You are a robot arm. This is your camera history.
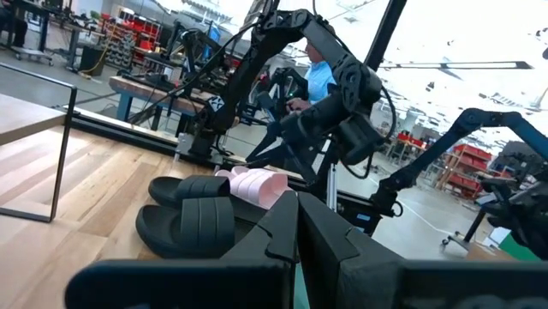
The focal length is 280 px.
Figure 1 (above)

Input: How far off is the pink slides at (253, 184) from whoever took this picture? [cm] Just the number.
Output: 60.0
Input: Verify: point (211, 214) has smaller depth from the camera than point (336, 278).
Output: No.
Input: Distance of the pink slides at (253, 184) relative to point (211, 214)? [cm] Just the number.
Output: 19.0
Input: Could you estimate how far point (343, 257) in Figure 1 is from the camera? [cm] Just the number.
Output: 6.0
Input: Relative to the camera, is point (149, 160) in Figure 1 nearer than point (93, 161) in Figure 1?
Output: No.
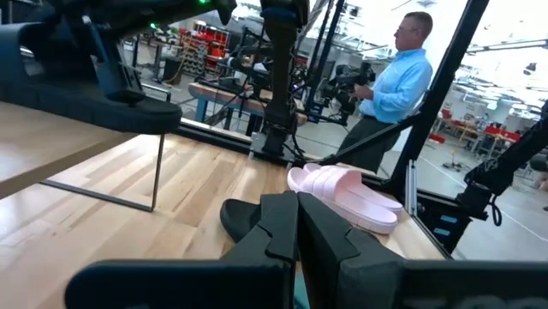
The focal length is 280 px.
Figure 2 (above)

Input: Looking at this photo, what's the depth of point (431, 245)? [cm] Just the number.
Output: 57.9
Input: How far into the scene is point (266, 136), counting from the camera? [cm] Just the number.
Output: 79.6
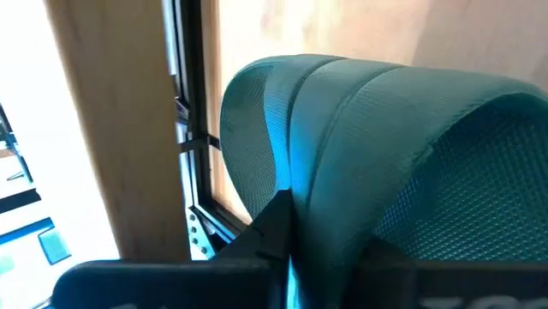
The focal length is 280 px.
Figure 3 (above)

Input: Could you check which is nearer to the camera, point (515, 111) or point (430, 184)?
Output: point (515, 111)
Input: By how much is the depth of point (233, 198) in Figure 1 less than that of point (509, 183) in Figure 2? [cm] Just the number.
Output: 16.7
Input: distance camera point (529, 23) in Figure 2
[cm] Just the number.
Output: 334.0
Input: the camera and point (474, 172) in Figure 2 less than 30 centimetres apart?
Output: No.
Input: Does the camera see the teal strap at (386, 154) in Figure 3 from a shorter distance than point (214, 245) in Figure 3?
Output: Yes.
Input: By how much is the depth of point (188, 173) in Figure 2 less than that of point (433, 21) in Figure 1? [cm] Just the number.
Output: 297.7
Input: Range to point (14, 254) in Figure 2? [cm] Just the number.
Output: 29.1
